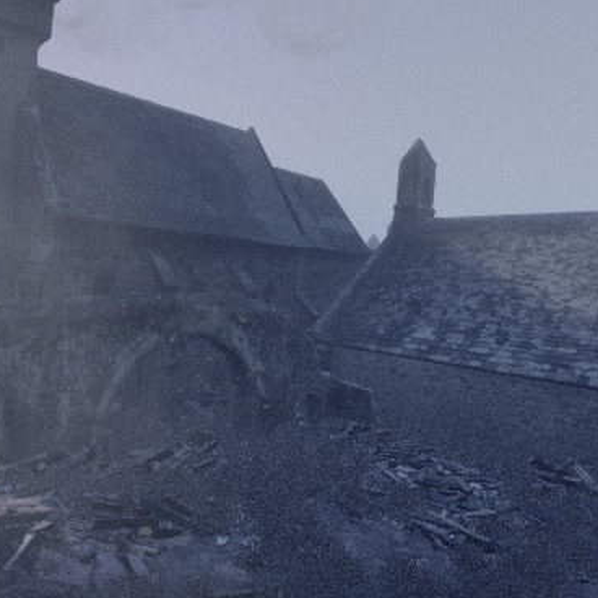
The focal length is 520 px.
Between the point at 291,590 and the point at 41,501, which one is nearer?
the point at 291,590

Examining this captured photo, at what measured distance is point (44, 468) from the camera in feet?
41.2

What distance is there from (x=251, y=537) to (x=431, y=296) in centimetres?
1532

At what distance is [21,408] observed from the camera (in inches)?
476

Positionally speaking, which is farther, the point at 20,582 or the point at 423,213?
the point at 423,213

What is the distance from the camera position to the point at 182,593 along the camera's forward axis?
26.8ft

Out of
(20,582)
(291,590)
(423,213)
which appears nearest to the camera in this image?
(20,582)

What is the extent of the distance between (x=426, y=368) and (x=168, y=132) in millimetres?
15054

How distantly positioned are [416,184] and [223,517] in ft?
69.8

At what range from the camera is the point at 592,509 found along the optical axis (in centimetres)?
1445

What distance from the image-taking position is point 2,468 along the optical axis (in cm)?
1163

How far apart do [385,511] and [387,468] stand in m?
3.14

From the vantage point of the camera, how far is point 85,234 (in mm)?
17144

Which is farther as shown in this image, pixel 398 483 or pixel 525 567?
pixel 398 483

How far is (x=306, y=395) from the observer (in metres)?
20.4

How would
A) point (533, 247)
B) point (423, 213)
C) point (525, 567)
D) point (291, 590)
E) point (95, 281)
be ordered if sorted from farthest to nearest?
point (423, 213) → point (533, 247) → point (95, 281) → point (525, 567) → point (291, 590)

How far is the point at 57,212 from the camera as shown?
1568 centimetres

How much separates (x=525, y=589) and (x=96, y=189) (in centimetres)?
1663

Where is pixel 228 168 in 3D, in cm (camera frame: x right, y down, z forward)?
(-353, -630, 2506)

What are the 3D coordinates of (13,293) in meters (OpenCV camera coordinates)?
(-10.40, -0.21, 17.53)

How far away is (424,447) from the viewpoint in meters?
18.4

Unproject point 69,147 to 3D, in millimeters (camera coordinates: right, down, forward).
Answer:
(-8519, -5625, 18220)

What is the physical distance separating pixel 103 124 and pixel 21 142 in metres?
3.84
